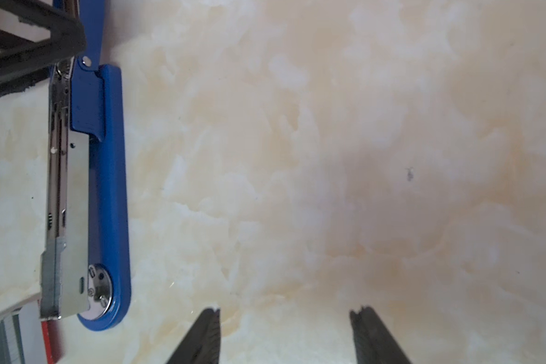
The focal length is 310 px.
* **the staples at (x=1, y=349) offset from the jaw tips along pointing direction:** 6 cm
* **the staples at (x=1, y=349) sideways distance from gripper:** 18 cm to the left
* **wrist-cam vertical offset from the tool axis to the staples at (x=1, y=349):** 11 cm down
